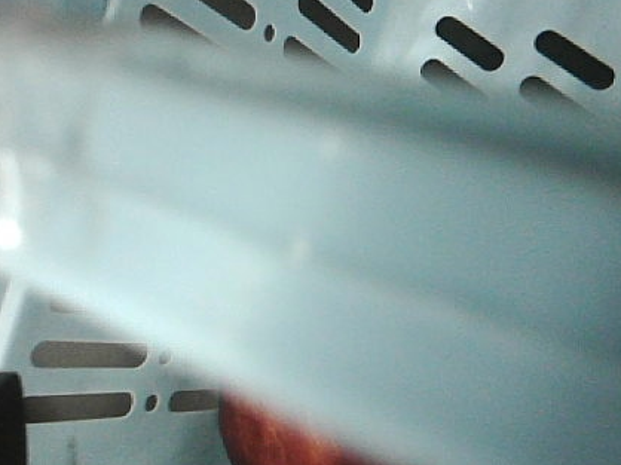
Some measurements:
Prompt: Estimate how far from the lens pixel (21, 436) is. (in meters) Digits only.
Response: 0.116

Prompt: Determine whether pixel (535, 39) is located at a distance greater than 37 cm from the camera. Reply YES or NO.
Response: NO

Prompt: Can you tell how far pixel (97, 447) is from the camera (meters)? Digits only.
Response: 0.222

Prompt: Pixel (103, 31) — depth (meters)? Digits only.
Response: 0.191

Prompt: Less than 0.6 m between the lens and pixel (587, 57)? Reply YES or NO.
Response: YES

